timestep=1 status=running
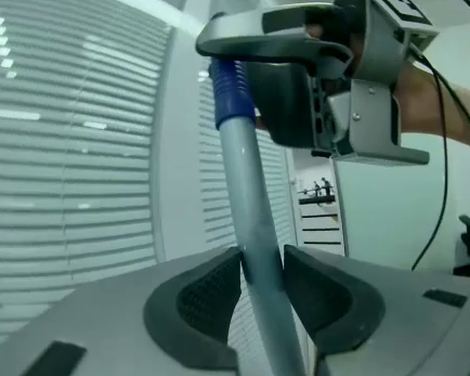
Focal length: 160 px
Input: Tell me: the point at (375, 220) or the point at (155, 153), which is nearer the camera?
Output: the point at (155, 153)
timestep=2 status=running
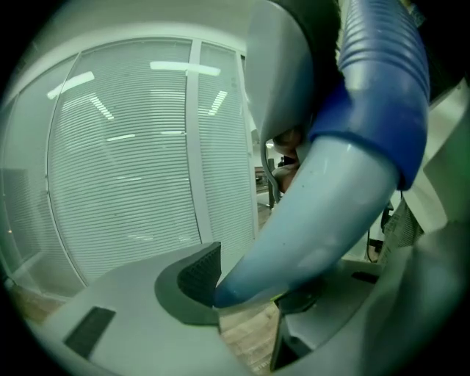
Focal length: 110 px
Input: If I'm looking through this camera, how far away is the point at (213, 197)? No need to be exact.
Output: roughly 816 mm
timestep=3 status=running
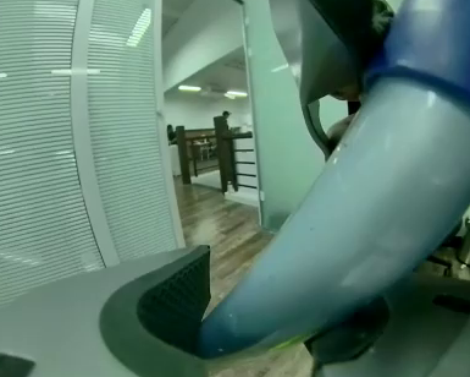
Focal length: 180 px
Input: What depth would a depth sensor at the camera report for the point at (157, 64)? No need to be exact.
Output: roughly 945 mm
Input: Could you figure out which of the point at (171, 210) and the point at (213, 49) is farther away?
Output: the point at (213, 49)
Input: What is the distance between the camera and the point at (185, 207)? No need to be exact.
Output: roughly 2883 mm
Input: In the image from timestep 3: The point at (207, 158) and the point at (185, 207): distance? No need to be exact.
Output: roughly 2103 mm
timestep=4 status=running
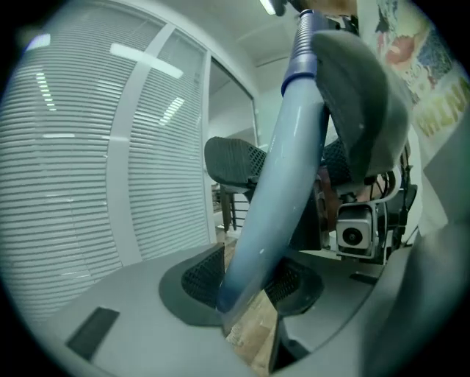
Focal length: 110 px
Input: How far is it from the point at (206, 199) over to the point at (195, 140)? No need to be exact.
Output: roughly 370 mm
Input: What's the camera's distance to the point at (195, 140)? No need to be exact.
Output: roughly 614 mm
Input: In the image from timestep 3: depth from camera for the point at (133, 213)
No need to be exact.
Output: roughly 1052 mm
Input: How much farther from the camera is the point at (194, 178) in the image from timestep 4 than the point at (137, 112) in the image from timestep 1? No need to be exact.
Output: 320 mm
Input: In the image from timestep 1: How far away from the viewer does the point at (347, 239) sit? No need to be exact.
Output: roughly 1257 mm
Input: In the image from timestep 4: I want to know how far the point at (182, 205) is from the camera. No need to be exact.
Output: roughly 543 mm
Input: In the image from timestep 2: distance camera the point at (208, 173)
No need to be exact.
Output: roughly 787 mm
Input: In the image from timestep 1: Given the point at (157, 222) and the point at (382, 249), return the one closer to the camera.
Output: the point at (157, 222)
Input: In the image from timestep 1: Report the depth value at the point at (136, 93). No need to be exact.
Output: roughly 281 mm
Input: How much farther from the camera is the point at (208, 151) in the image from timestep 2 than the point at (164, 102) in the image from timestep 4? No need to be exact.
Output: 331 mm
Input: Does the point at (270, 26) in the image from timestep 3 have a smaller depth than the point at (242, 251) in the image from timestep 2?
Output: no
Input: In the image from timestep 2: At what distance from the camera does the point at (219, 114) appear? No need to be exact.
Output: roughly 776 mm
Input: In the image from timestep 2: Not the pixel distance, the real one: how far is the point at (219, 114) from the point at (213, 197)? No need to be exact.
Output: roughly 657 mm
